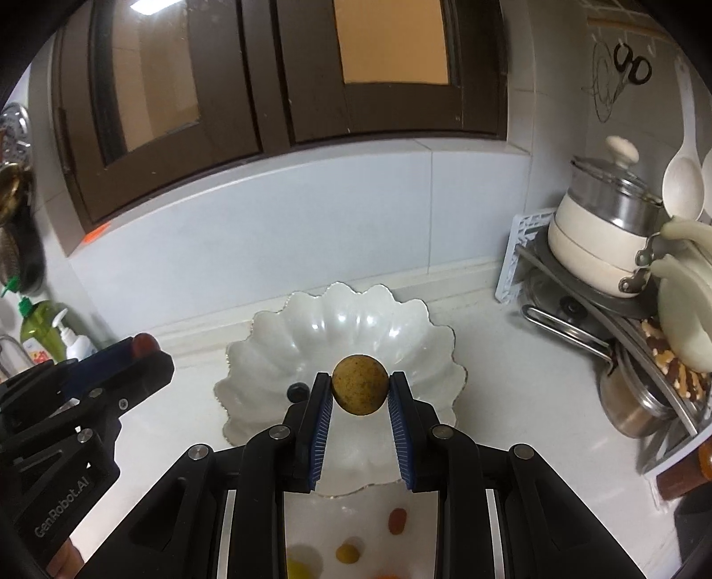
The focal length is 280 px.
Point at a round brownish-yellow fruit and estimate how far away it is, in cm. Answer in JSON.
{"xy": [359, 378], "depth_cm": 11.2}
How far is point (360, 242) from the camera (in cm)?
38.1
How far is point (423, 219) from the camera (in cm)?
37.7
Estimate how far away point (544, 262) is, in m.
0.31
